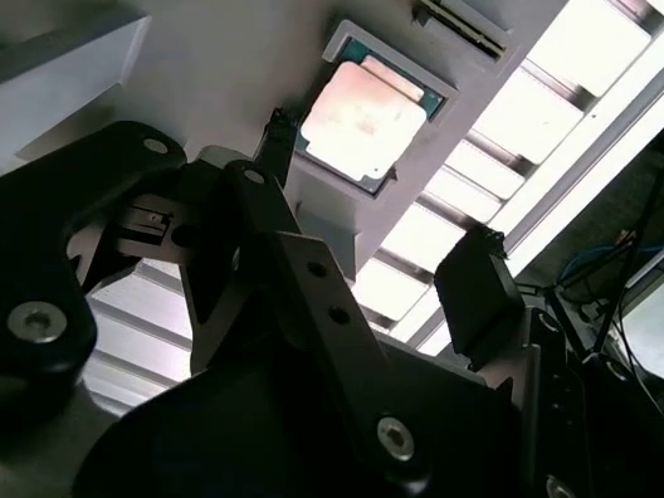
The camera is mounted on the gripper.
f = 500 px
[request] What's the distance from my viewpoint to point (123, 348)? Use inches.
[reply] 12.5 inches
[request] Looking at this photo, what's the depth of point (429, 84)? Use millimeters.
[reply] 202 millimeters
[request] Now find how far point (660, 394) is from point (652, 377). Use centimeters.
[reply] 13.4 centimeters
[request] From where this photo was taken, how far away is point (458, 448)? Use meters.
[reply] 0.074 meters
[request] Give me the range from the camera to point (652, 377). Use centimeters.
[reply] 139.7 centimeters
